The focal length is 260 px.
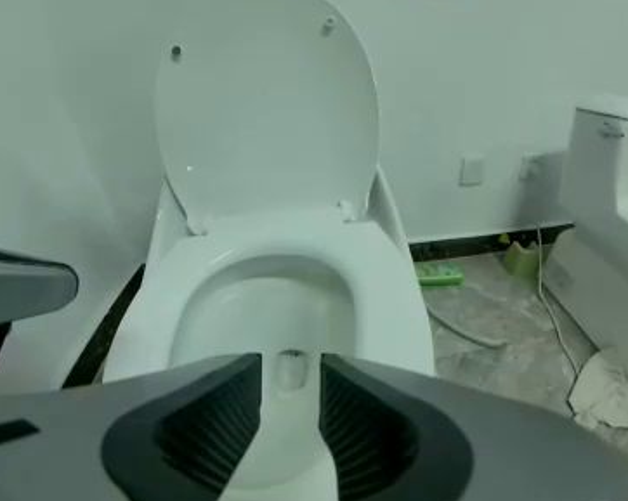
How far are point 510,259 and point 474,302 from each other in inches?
10.36

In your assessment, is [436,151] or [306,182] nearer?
[306,182]

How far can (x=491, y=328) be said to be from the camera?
2.295 ft

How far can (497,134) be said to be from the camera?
2.270 feet

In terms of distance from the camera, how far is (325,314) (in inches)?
17.81

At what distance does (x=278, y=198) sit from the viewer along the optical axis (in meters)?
0.432

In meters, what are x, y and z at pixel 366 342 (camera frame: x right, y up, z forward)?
(0.054, -0.093, 0.258)

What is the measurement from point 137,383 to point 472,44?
91.6cm

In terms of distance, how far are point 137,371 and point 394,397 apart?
28.7 cm

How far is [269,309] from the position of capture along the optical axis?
471 millimetres

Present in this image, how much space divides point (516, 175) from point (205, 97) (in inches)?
38.46

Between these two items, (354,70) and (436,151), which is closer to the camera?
(354,70)

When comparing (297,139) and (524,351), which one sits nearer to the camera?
(297,139)

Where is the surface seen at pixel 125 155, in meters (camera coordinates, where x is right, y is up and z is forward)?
(-0.609, 0.303, 0.691)

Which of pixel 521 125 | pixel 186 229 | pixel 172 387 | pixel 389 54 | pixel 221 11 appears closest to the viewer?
pixel 172 387

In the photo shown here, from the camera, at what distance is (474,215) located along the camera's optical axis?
0.862m

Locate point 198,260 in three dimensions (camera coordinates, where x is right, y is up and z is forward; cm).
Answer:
(-17.3, -1.7, 37.0)

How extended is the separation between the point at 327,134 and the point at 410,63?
43.9 centimetres

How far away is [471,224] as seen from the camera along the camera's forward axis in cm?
88.3

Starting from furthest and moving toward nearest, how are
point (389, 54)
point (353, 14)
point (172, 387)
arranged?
point (389, 54)
point (353, 14)
point (172, 387)

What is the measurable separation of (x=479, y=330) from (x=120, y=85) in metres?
1.285

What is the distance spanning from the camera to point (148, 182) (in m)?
0.754

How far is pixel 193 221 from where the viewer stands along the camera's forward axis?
43.3 centimetres
